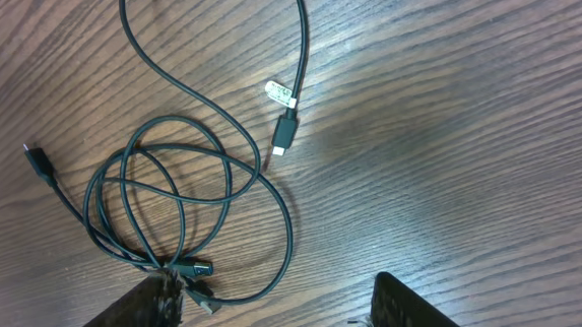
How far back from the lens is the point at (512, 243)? 21.1 cm
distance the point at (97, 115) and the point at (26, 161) 9.4 cm
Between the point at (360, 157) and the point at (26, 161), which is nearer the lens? the point at (360, 157)
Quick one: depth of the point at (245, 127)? 22.8 cm
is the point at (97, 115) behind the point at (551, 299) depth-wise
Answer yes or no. yes
